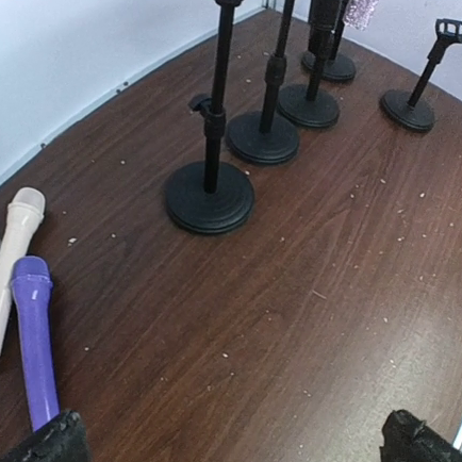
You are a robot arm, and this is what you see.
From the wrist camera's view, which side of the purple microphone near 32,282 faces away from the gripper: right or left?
left

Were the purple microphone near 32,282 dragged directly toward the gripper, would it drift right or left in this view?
right

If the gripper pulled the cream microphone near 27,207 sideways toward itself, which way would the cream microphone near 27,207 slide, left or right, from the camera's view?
right

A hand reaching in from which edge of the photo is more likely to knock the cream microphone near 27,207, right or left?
left

